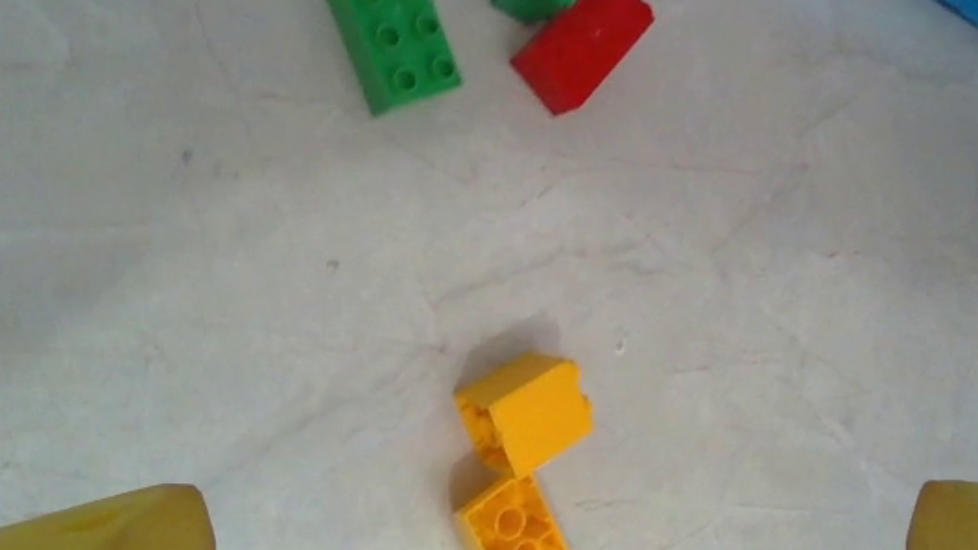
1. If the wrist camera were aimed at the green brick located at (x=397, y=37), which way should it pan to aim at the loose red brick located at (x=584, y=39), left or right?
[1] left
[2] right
[2] right
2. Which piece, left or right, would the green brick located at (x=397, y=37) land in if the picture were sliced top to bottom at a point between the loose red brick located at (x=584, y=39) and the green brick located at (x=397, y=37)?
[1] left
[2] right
[1] left
